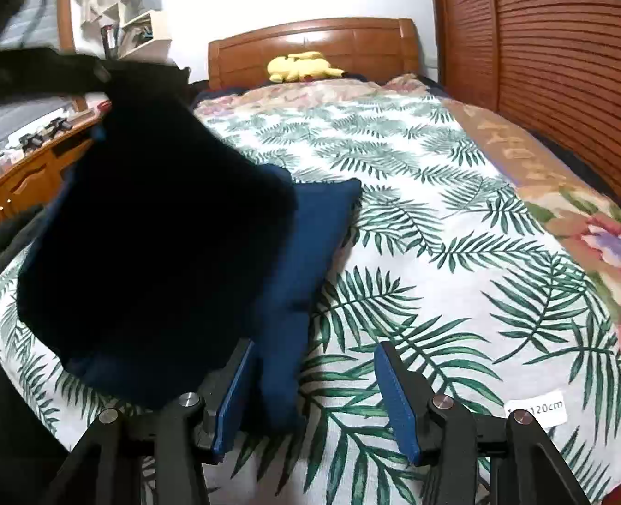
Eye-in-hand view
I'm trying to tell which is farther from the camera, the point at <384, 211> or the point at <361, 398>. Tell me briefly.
The point at <384, 211> is the farther one.
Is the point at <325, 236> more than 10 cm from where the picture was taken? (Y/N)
Y
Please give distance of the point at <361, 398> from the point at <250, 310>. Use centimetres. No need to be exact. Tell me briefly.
It comes to 8 cm.
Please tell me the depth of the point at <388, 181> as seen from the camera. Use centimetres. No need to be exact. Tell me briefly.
Approximately 39 cm.
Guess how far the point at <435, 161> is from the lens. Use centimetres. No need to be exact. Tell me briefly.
Roughly 42 cm from the viewpoint.
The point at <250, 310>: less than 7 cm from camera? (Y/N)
N
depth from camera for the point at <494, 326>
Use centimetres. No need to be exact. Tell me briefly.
Roughly 14 cm from the viewpoint.
